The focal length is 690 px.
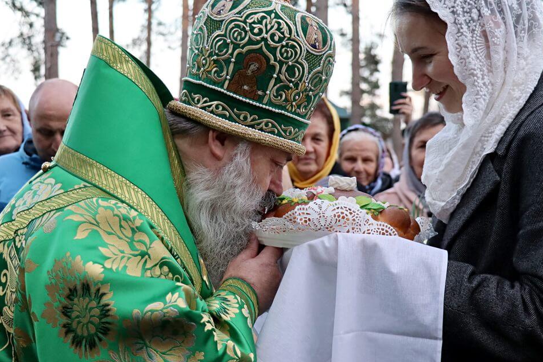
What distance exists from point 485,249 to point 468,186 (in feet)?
0.81

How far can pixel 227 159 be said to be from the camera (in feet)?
7.60

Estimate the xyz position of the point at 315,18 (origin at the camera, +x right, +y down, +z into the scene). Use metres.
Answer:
(0.16, -0.57, 2.42)

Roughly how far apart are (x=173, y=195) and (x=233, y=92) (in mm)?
433

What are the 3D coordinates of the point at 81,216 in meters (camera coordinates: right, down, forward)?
(-0.50, 0.09, 1.81)

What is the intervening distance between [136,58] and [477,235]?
4.07 ft

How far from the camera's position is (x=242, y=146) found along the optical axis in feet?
7.62

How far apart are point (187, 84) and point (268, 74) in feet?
0.95

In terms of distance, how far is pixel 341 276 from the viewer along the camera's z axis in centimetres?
217

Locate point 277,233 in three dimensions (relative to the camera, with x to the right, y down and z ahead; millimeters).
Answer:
(20, 175, 2306)

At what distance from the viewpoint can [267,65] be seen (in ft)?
7.46

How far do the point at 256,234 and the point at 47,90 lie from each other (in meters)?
2.16

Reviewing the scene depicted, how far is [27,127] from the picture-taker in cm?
495

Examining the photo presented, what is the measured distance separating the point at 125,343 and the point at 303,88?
1.09 m

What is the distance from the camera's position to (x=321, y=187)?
248 cm

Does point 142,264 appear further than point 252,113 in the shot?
No

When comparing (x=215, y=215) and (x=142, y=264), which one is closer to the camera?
(x=142, y=264)

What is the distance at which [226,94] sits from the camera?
2.28m

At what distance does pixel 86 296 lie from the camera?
5.60ft

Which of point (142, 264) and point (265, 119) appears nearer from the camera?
point (142, 264)

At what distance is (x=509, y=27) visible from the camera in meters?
2.30
